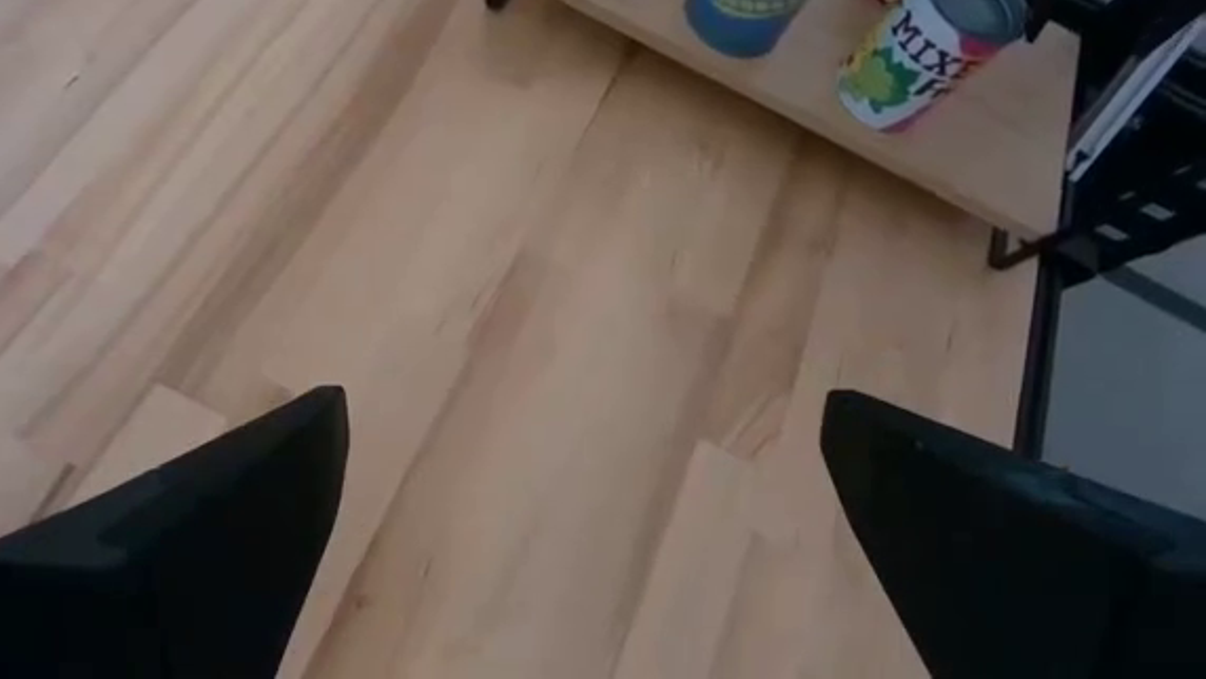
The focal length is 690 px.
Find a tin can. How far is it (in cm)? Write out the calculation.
Location: (956, 17)
Endpoints: (896, 4), (958, 81)
Size in the image = √((958 - 896)² + (81 - 4)²) = 99 px
Actual size ≈ 5.7 cm
Depth = focal length · actual size / size in the image = 690 · 5.7 / 99 = 39.7 cm
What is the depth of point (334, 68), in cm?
43.1
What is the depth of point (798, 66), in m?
0.448
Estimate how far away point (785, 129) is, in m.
0.486
